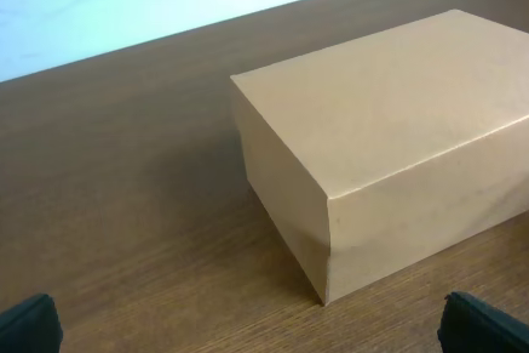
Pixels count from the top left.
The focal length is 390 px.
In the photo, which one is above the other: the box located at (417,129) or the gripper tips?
In the photo, the box located at (417,129) is above the gripper tips.

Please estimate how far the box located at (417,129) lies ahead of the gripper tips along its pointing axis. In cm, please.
Approximately 13 centimetres.

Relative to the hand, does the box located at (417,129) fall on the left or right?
My answer: right.

